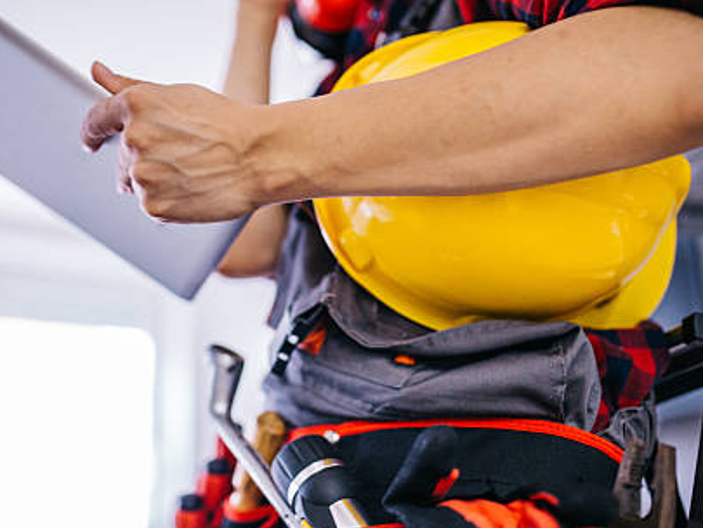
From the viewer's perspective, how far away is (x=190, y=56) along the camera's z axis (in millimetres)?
2728

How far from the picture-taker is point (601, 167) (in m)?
0.47

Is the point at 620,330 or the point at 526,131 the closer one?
the point at 526,131

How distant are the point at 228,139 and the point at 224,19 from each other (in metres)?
2.26

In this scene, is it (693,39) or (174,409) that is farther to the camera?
(174,409)

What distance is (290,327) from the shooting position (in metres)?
0.63

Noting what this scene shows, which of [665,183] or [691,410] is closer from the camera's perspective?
[665,183]

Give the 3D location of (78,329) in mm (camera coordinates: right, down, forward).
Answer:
(-1309, 312, 3744)

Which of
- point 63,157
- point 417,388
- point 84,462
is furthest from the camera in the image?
point 84,462

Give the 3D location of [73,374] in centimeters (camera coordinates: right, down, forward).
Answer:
(-129, 51, 360)

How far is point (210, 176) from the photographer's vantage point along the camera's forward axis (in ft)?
1.52

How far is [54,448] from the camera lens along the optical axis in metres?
3.39

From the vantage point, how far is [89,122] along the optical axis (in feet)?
1.70

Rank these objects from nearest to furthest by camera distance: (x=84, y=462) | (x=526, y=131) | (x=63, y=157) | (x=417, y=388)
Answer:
1. (x=526, y=131)
2. (x=417, y=388)
3. (x=63, y=157)
4. (x=84, y=462)

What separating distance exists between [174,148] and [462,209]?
0.64 feet

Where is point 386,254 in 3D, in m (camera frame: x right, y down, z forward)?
(0.03, -0.01, 0.58)

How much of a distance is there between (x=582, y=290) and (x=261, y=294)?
5.72 feet

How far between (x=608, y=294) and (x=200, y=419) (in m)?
3.11

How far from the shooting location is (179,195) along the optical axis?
0.47 metres

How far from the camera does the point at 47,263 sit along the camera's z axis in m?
3.74

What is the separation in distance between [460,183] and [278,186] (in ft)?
0.35

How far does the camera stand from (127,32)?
102 inches

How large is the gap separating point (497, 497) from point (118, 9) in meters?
2.35
